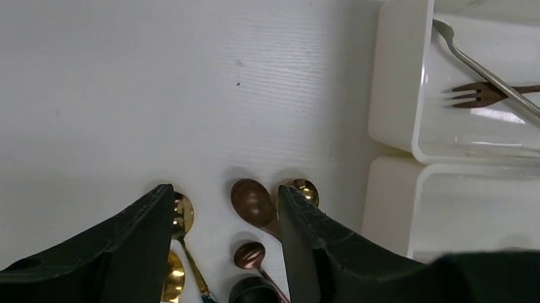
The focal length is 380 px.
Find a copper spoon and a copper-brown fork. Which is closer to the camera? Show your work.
Copper spoon: at (251, 201), depth ≈ 31.8 cm
Copper-brown fork: at (484, 95), depth ≈ 35.1 cm
Depths: 31.8 < 35.1
Closer to the camera: copper spoon
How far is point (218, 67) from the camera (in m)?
0.320
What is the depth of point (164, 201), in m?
0.136
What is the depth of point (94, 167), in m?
0.314
